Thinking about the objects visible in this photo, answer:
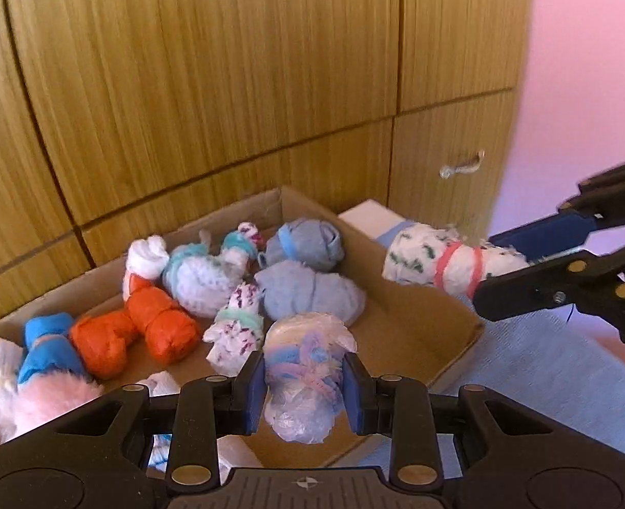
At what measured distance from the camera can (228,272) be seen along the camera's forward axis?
0.264 meters

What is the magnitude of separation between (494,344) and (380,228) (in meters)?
0.155

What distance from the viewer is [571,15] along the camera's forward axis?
1.273 feet

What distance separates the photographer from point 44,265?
0.755 feet

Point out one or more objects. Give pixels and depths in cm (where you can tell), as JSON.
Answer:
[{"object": "spotted roll", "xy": [430, 260]}, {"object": "fluffy pink roll", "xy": [50, 400], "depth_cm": 15.2}, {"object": "teal band", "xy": [176, 259]}, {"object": "wooden wall", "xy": [185, 60], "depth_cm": 23.0}, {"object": "pale roll", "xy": [301, 378], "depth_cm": 12.1}, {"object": "blue roll", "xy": [46, 346], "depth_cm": 19.2}]

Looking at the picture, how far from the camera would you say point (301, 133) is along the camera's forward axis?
0.318 metres

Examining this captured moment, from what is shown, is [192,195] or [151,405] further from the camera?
[192,195]

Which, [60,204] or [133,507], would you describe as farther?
[60,204]

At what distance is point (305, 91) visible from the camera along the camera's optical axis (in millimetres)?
301

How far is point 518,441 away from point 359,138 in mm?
336

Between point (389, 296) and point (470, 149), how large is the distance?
34.3cm

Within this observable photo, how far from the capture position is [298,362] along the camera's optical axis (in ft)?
0.410

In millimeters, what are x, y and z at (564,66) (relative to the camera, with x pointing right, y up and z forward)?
(378, 289, 441)

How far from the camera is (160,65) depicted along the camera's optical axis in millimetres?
221

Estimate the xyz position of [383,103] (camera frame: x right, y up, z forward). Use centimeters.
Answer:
(6.9, 15.0, 35.7)

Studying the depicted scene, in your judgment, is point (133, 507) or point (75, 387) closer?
point (133, 507)

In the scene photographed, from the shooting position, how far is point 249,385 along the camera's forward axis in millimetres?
103

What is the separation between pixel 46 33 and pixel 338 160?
0.907ft
